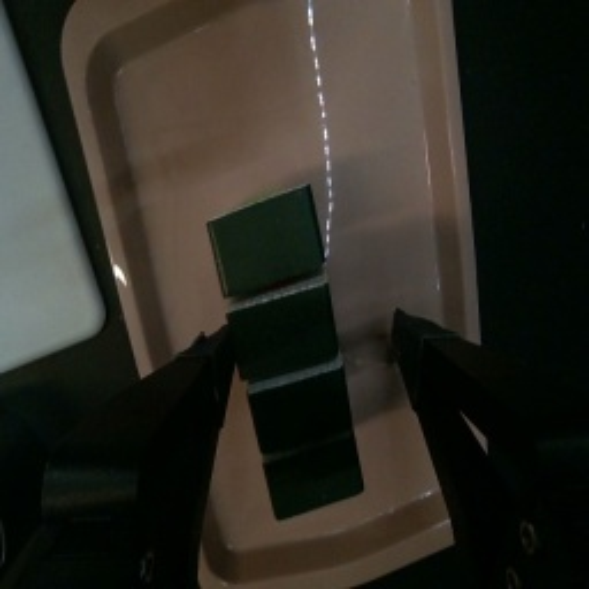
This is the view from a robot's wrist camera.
For this photo, is the point at (548,394) or the point at (58,281) closer to the camera? point at (548,394)
From this vantage point, how far off is the point at (366,139) (centimeters)? No need to be exact. 16
What depth would a depth sensor at the camera report for the pink tray near (196,139) (centimeters)? No need to be exact. 16
How much deeper does the point at (385,180) sit in the image than the point at (307,304) (centimeters)? No need to be exact. 3
Depth to the point at (484,139), please. Use centimeters. No need to be exact. 16
Guess how far the point at (422,150) is from the lens. Use centimeters. No need to be exact. 16
